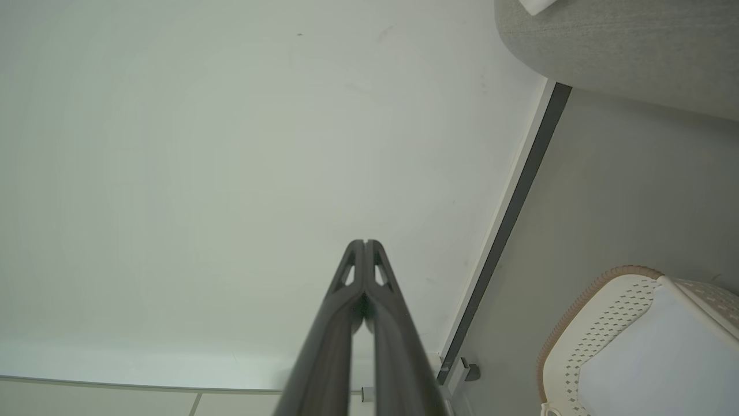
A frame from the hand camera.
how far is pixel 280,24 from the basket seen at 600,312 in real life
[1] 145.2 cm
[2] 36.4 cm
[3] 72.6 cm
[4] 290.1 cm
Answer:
3
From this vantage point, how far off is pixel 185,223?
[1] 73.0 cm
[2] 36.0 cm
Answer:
1
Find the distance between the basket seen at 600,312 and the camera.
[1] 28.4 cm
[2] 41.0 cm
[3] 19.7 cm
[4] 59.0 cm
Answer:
2
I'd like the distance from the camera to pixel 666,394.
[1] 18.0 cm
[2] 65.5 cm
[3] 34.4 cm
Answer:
3
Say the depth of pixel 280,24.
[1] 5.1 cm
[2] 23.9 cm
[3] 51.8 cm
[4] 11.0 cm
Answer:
3
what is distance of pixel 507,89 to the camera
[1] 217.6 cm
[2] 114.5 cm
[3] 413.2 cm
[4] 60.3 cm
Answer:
4
